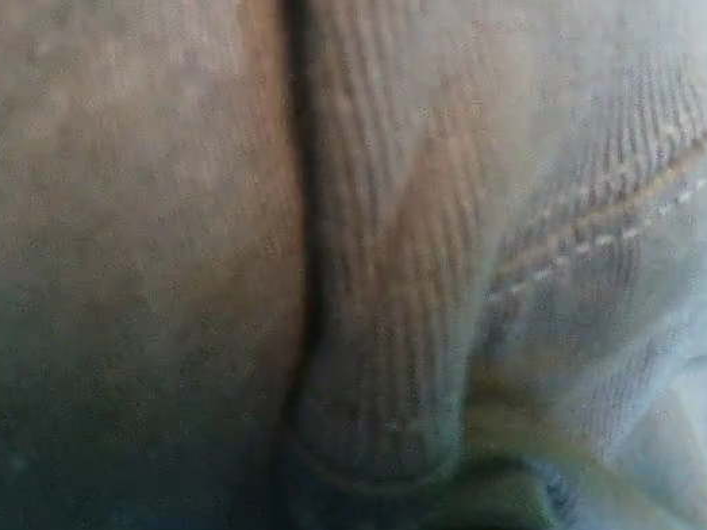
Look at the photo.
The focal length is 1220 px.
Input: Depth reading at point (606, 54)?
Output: 103 mm or so.
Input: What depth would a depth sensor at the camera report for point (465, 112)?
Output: Roughly 86 mm.
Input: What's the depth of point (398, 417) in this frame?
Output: It's roughly 89 mm from the lens.
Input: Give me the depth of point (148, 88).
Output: About 68 mm.
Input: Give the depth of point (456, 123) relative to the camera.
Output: Roughly 86 mm.
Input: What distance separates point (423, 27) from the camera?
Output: Looks like 81 mm.
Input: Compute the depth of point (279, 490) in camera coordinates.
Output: Maybe 92 mm.
